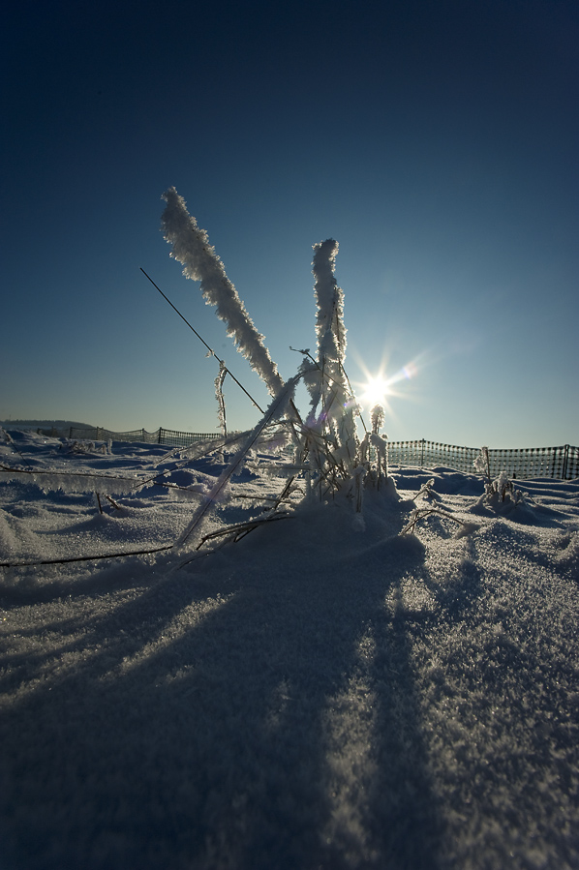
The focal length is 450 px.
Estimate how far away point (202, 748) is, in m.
0.20
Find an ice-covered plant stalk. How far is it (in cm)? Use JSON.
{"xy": [331, 361], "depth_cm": 48.0}
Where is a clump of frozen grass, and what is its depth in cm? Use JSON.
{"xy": [319, 374], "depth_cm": 46.8}
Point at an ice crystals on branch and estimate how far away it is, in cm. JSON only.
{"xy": [215, 285], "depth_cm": 45.3}
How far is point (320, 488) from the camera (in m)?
0.47
